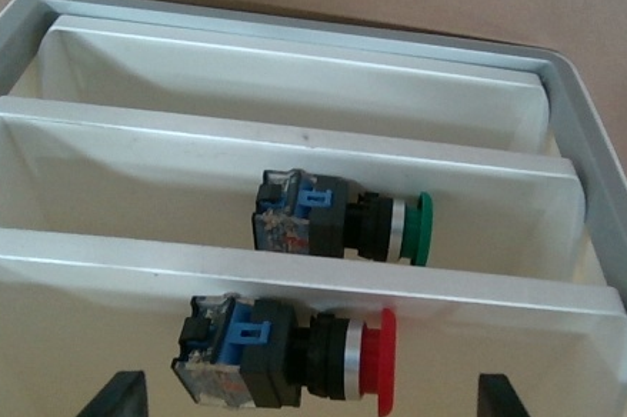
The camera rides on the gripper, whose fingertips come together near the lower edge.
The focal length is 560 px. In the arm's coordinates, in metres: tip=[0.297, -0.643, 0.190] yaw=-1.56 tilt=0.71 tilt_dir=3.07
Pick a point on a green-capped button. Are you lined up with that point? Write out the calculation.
Green-capped button: pixel (344, 222)
Going straight down, the gripper lands at: (326, 286)
Offset right in the image ≈ 0.003 m
Offset up in the image ≈ -0.019 m (as if seen from straight overhead; perspective puts the point's pixel above the landing spot)
Image right, in the arm's axes = (cos(yaw), sin(yaw)) = (cos(-1.56), sin(-1.56)) = (0.011, -1.000)
Image up, in the arm's axes = (-sin(yaw), cos(yaw)) = (1.000, 0.011)
Move = offset right * image right + offset up * image up = 0.003 * (0.011, -1.000) + (-0.019) * (1.000, 0.011) = (-0.019, -0.003) m
Goal = tip + move = (0.297, -0.643) + (-0.019, -0.003) = (0.278, -0.646) m
Length of the move = sqrt((-0.019)^2 + (-0.003)^2) = 0.019 m
Lined up (within 0.02 m)? 0.019 < 0.02, so yes
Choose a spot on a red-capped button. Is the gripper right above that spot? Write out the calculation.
Red-capped button: pixel (289, 354)
Going straight down, the gripper lands at: (326, 286)
Offset right in the image ≈ -0.013 m
Offset up in the image ≈ -0.020 m
Image right, in the arm's axes = (cos(yaw), sin(yaw)) = (cos(-1.56), sin(-1.56)) = (0.011, -1.000)
Image up, in the arm's axes = (-sin(yaw), cos(yaw)) = (1.000, 0.011)
Move = offset right * image right + offset up * image up = -0.013 * (0.011, -1.000) + (-0.020) * (1.000, 0.011) = (-0.020, 0.013) m
Goal = tip + move = (0.297, -0.643) + (-0.020, 0.013) = (0.277, -0.630) m
Length of the move = sqrt((-0.020)^2 + 0.013^2) = 0.024 m
Lined up (within 0.02 m)? 0.024 >= 0.02, so no
